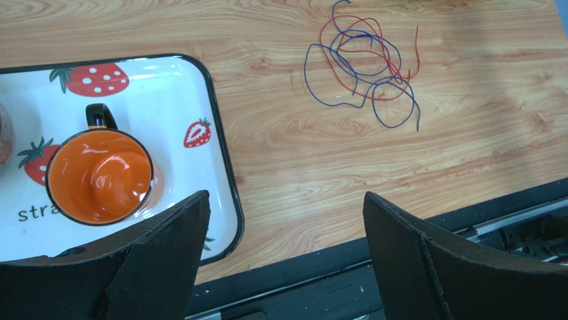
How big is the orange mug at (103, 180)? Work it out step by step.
Actual span ≈ 9.1 cm
Edge pixels: (66, 140), (135, 215)
Span in pixels = sqrt((135 - 66)^2 + (215 - 140)^2) = 102 px
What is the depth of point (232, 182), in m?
0.365
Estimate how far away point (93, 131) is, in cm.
26.3
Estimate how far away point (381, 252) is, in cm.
11.9
